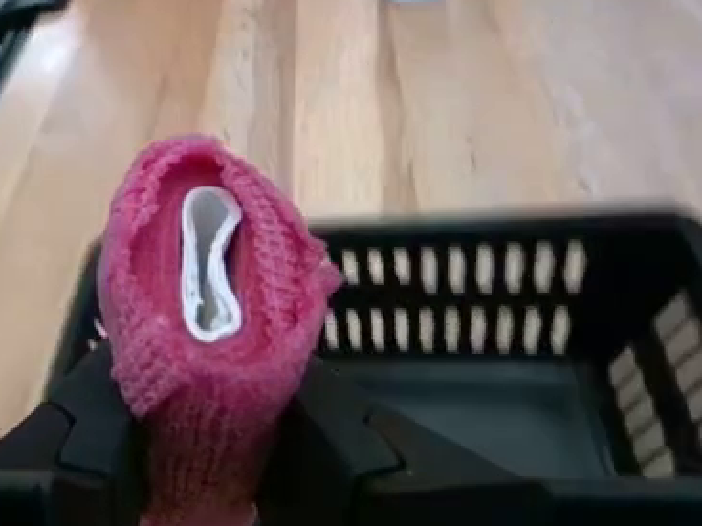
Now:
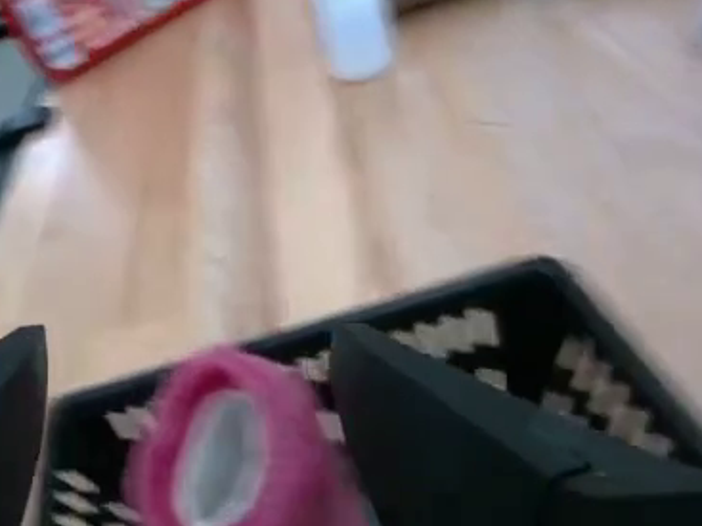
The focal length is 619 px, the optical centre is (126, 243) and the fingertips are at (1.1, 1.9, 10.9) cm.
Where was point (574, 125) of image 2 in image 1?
[634, 77]
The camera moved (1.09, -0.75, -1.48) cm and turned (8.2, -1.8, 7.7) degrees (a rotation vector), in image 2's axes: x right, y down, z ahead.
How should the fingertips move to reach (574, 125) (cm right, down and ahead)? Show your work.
Same point in image 1: (634, 77)
Lens distortion: small
Without the rotation = (634, 77) rotated by (-8.2, 1.8, -7.7) degrees = (628, 99)
Shift in x = 628 - 574 = 54 px
Pixels from centre = 628 - 126 = 502 px
Depth = (focal length * move right - pixels from centre * move ahead) / shift = (619 * 1.09 - 502 * (-1.48)) / 54 = (674.71 - (-742.96)) / 54 = 1417.67 / 54 = 26.3 cm
Right of the camera ~ 19.3 cm
Down from the camera ~ -5.1 cm
Offset = (right, down, depth) - fingertips = (19.3, -5.1, 26.3) - (1.1, 1.9, 10.9) = (18.2, -7.0, 15.4) cm
Between the fingers? no
